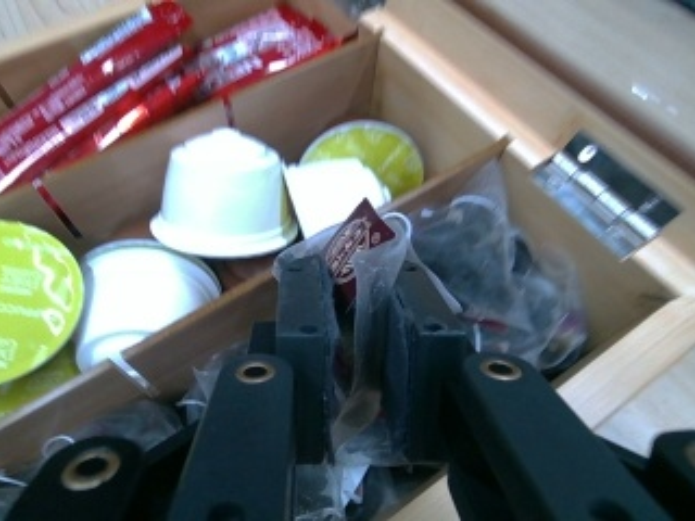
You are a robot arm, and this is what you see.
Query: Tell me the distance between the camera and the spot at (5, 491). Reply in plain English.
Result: I'd estimate 114 millimetres.
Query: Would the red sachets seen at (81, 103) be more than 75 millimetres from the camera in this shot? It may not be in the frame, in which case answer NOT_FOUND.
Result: yes
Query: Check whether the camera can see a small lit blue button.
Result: no
